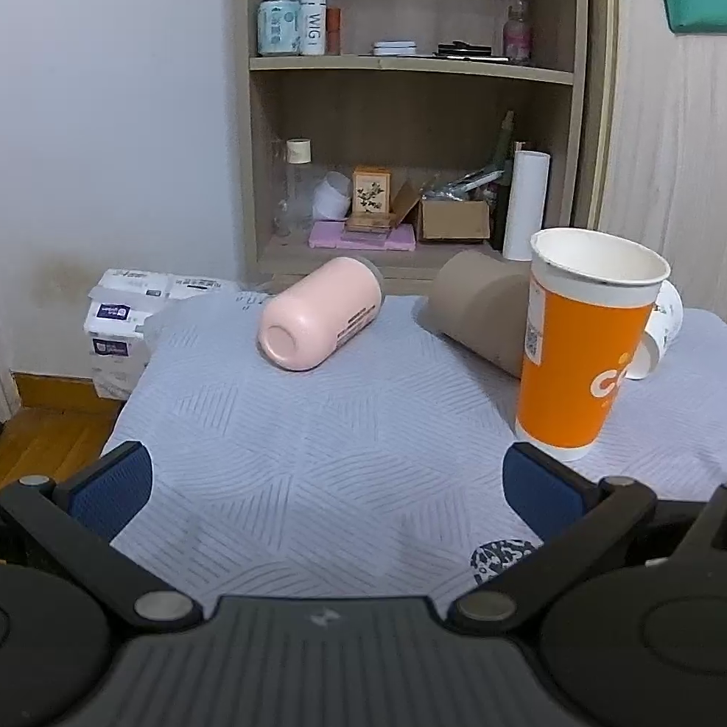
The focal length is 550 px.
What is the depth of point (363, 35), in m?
0.920
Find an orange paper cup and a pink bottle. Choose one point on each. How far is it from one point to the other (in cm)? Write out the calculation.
Orange paper cup: pixel (594, 284), depth ≈ 26.5 cm
Pink bottle: pixel (308, 320), depth ≈ 40.2 cm
Offset across the image ≈ 15.5 cm
Depth offset = 40.2 - 26.5 = 13.7 cm
Straight-line distance = √(offset across the image² + depth offset²) = √(15.5² + 13.7²) = 20.7 cm
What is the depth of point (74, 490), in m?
0.103
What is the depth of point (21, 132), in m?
1.138
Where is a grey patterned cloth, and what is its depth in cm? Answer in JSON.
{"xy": [357, 473], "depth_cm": 32.5}
